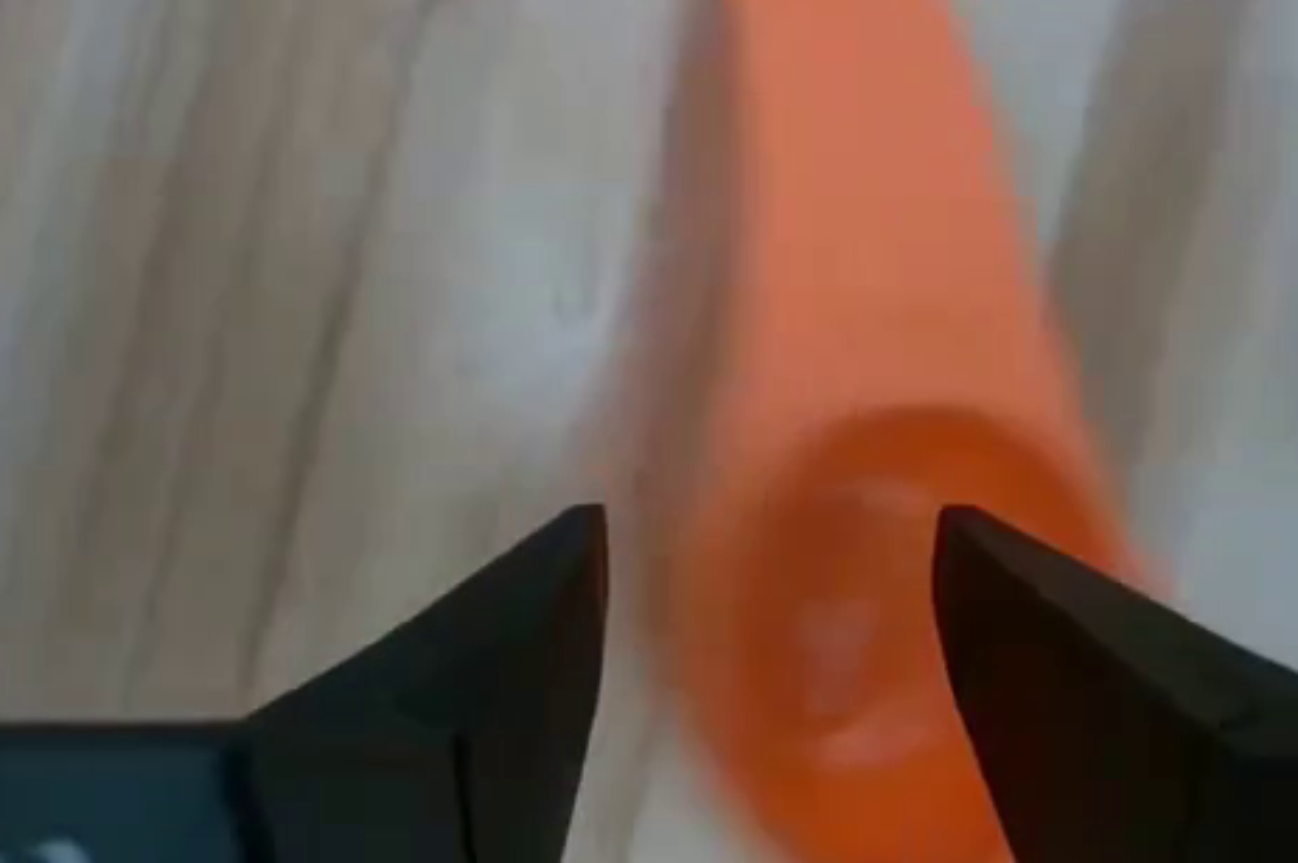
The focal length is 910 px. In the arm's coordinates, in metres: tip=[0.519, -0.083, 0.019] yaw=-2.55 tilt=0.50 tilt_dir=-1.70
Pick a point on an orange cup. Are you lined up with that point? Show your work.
Orange cup: pixel (873, 528)
Spot straight below the gripper: (780, 549)
Offset right in the image ≈ 0.012 m
Offset up in the image ≈ 0.002 m
Image right, in the arm's axes = (cos(yaw), sin(yaw)) = (cos(-2.55), sin(-2.55)) = (-0.830, -0.558)
Image up, in the arm's axes = (-sin(yaw), cos(yaw)) = (0.558, -0.830)
Move = offset right × image right + offset up × image up = 0.012 × (-0.830, -0.558) + 0.002 × (0.558, -0.830) = (-0.009, -0.008) m
Target = tip + move = (0.519, -0.083) + (-0.009, -0.008) = (0.510, -0.091) m
Length of the move = √((-0.009)² + (-0.008)²) = 0.012 m
Lined up (within 0.02 m)? 0.012 < 0.02, so yes
